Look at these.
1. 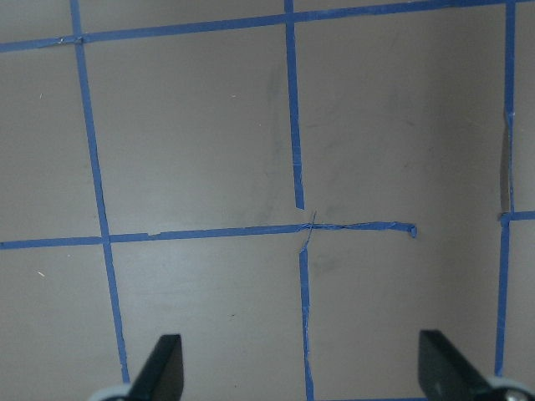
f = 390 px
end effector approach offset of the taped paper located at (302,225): 12 inches
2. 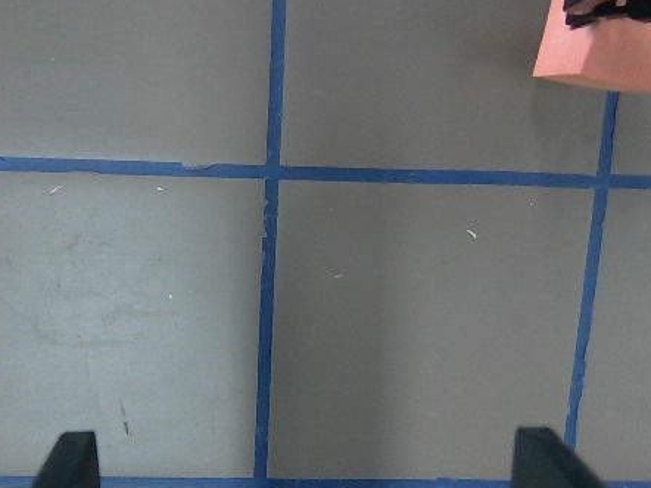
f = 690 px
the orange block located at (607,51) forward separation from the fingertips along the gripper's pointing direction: 11 inches
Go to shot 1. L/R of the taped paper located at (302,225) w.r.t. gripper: right
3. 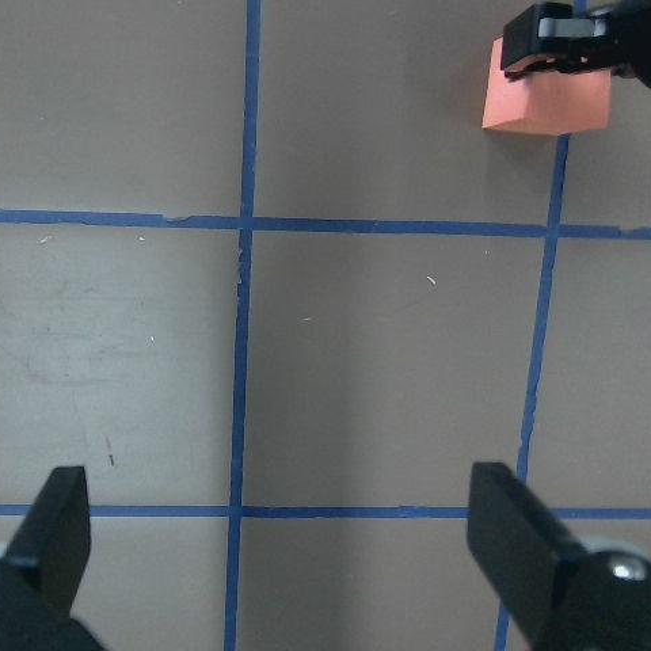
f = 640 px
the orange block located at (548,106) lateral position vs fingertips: right 7 inches
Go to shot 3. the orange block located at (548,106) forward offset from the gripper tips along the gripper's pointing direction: 12 inches
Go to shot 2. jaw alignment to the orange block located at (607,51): right 8 inches, then up 5 inches
